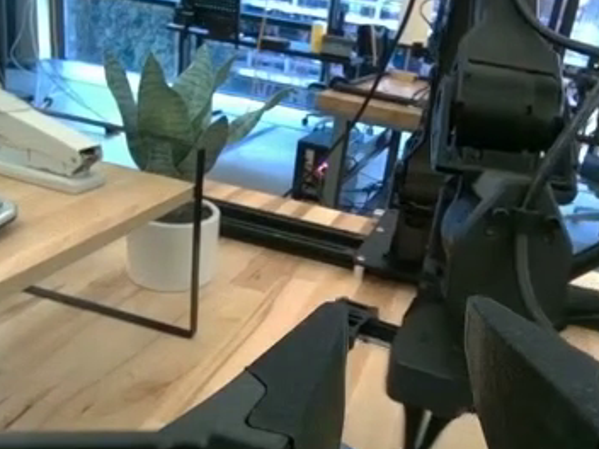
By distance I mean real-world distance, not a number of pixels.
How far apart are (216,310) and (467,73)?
1.173 feet

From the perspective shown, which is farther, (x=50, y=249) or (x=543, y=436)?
(x=50, y=249)

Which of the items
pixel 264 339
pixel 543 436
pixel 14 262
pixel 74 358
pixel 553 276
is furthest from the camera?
pixel 264 339

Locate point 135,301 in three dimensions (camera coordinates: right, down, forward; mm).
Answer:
(-162, 77, 568)

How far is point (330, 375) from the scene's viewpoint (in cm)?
8.0

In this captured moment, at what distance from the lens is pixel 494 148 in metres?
0.320

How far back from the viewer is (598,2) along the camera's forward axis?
323.1 centimetres

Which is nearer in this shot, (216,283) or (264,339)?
(264,339)

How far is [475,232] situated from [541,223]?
0.033m

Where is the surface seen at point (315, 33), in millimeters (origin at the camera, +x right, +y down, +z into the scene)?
(116, -1275, 3684)

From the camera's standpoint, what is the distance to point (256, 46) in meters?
4.006

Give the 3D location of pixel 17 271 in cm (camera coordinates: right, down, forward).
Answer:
(-14.8, 2.5, 30.7)

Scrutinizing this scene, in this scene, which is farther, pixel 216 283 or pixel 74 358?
pixel 216 283

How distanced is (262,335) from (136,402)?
13.9cm

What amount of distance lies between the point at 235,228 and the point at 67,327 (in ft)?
0.891

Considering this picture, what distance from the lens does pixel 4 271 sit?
0.304m

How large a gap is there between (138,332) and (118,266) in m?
0.133

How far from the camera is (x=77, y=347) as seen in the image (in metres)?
0.492

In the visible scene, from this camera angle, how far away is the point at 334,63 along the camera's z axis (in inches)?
143.94

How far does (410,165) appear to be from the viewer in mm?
603

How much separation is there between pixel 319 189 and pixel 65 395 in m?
2.148

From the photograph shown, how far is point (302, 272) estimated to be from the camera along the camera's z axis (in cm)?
67.3

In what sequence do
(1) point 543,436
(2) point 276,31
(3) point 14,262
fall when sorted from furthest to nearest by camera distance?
1. (2) point 276,31
2. (3) point 14,262
3. (1) point 543,436
